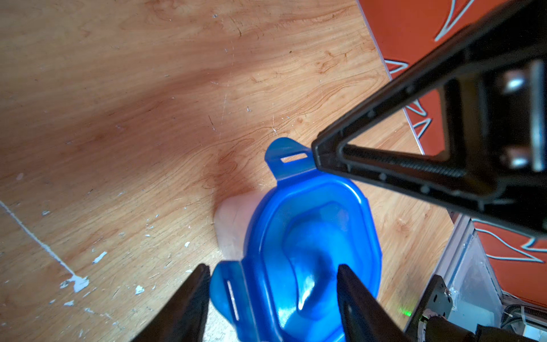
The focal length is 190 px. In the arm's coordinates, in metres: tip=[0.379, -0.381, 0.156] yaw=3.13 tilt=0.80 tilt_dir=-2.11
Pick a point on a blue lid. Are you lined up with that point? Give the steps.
Blue lid: at (289, 271)
Where the gripper would land if lowered straight down: (276, 273)
Error right in the picture ≈ 0.007 m
Error up in the picture ≈ 0.001 m
Picture right, in the arm's axes = (cos(yaw), sin(yaw)) = (cos(3.13), sin(3.13)) = (-1.000, 0.012)
Picture up, in the arm's axes = (-sin(yaw), cos(yaw)) = (-0.012, -1.000)
Move = error right × picture right + error up × picture up = 0.007 × (-1.000, 0.012) + 0.001 × (-0.012, -1.000) = (-0.007, -0.001) m
New position = tip + move = (0.379, -0.381) + (-0.007, -0.001) = (0.372, -0.382) m
Length of the move = √((-0.007)² + (-0.001)²) = 0.007 m
Lined up (within 0.02 m)? 0.007 < 0.02, so yes
